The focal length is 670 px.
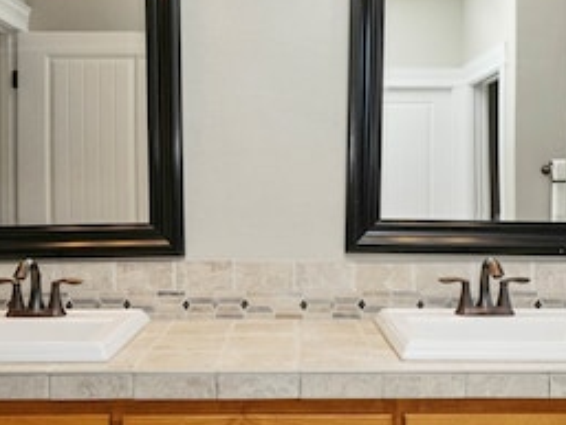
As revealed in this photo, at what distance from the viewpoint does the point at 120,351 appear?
162 centimetres

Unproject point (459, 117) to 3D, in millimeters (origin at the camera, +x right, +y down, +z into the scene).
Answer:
(525, -283, 1981)

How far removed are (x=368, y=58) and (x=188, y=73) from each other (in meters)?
0.54

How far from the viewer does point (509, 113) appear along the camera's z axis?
198 cm

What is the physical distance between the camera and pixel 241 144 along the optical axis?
2013 millimetres

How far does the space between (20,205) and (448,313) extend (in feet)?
4.24

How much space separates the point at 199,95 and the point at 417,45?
26.2 inches

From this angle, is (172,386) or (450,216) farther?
(450,216)

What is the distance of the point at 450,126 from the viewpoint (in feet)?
6.51

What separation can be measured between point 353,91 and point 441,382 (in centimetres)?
90

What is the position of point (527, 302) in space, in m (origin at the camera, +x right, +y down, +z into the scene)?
(0.73, 0.27, 2.00)

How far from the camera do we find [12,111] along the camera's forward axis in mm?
1997

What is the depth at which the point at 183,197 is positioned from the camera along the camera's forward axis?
2.01 meters

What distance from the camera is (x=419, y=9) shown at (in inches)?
78.0

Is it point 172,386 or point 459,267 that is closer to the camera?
point 172,386

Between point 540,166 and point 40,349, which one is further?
point 540,166

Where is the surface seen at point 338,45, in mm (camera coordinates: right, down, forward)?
(166, -501, 1989)

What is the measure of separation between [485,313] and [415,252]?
0.27m

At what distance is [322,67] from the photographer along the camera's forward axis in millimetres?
1995

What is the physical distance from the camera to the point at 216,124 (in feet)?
6.60

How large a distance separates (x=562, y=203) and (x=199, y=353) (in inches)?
46.0
